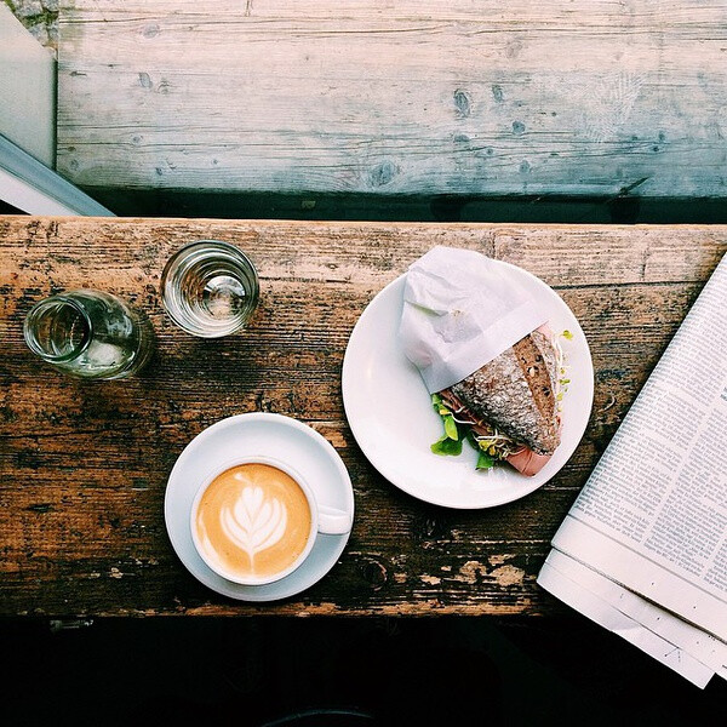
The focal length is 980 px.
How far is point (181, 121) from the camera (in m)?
1.045
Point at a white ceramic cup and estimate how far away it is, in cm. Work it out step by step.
Pixel: (318, 519)
Edges: (189, 520), (351, 519)
Size in the image = √((351 − 189)² + (520 − 519)²) = 162 px
Real size ≈ 12.5 cm
Distance = focal length × real size ÷ size in the image = 980 × 12.5 ÷ 162 = 75.6 cm
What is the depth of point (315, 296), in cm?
81.2
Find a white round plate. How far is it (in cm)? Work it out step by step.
Pixel: (417, 423)
Edges: (344, 404), (589, 411)
Size in the image = √((589 − 344)² + (411 − 404)²) = 245 px
Real size ≈ 19.8 cm
Distance = focal length × real size ÷ size in the image = 980 × 19.8 ÷ 245 = 79.2 cm
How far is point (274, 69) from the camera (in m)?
1.042
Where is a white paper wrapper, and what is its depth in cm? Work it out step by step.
Pixel: (461, 314)
Edges: (412, 361), (508, 270)
Size in the image = √((508 − 412)² + (361 − 270)²) = 132 px
Real size ≈ 10.5 cm
Distance = focal length × real size ÷ size in the image = 980 × 10.5 ÷ 132 = 78.0 cm
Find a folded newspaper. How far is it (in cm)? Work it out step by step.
Pixel: (658, 510)
Edges: (636, 645), (723, 259)
Size in the image = √((723 − 636)² + (645 − 259)²) = 396 px
Real size ≈ 31.9 cm
Distance = focal length × real size ÷ size in the image = 980 × 31.9 ÷ 396 = 78.9 cm
